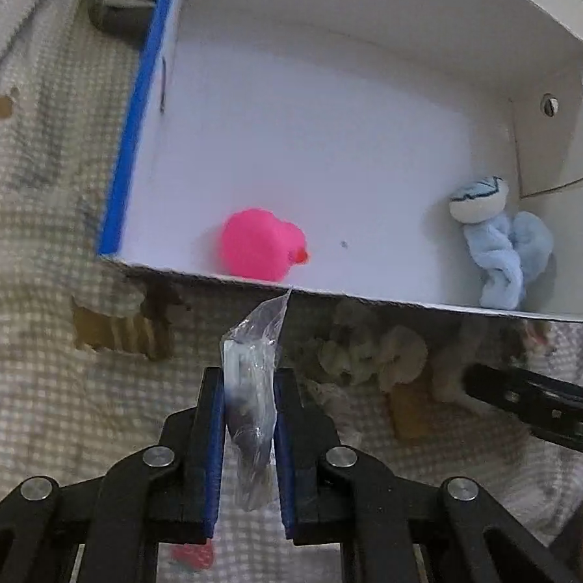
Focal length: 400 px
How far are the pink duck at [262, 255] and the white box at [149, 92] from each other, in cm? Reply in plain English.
The direct distance between the pink duck at [262, 255] and the white box at [149, 92] works out to 11.3 centimeters.
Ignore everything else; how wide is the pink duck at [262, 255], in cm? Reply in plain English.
Measured across, the pink duck at [262, 255] comes to 5.5 centimeters.
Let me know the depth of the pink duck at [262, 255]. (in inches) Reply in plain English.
Seen from the camera, the pink duck at [262, 255] lies at a depth of 8.8 inches.
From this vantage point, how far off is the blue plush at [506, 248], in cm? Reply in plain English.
In camera coordinates, the blue plush at [506, 248] has a depth of 26.0 centimeters.
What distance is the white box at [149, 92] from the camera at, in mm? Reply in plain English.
Along the camera's viewing axis, the white box at [149, 92] is 136 millimeters out.
